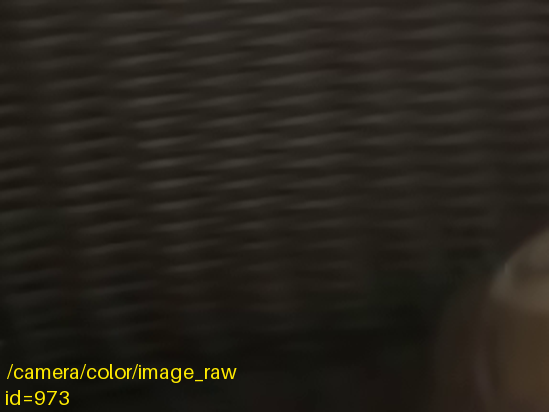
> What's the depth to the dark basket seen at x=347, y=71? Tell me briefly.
Roughly 31.3 centimeters.
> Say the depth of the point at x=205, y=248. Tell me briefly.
About 31.5 centimeters.
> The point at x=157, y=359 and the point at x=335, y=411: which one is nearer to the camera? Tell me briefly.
The point at x=335, y=411 is closer.
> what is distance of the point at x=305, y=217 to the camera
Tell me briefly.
Roughly 31.4 centimeters from the viewpoint.
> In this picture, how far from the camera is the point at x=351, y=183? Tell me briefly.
Roughly 31.3 centimeters from the viewpoint.
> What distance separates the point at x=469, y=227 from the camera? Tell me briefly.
About 31.1 centimeters from the camera.
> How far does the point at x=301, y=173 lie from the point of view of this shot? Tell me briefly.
31.4 centimeters.
